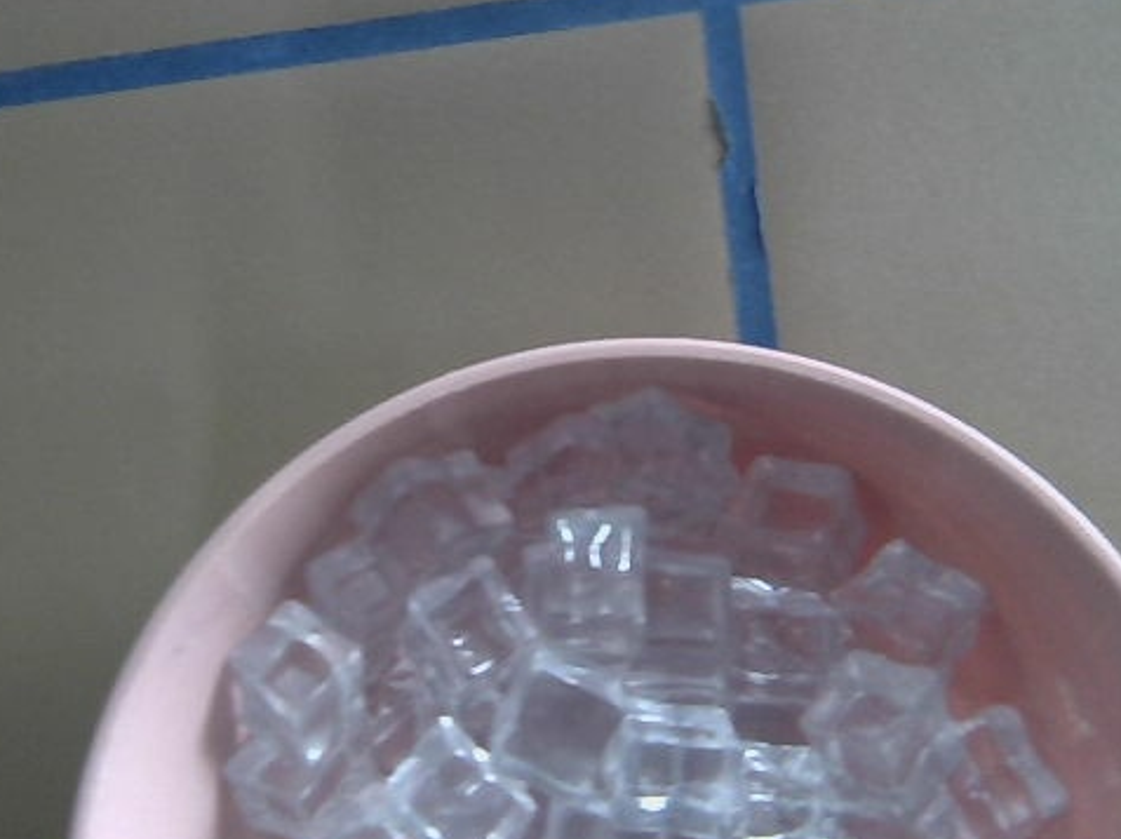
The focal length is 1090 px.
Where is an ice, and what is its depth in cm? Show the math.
Pixel: (931, 607)
Opposite edges: (853, 577), (971, 641)
Span in the image = sqrt((971 - 853)^2 + (641 - 577)^2) = 134 px
Real span ≈ 2.8 cm
Depth = focal length * real span / span in the image = 1090 * 2.8 / 134 = 22.8 cm
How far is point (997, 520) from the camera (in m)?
0.227
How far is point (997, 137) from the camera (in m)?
0.275
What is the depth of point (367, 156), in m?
0.278
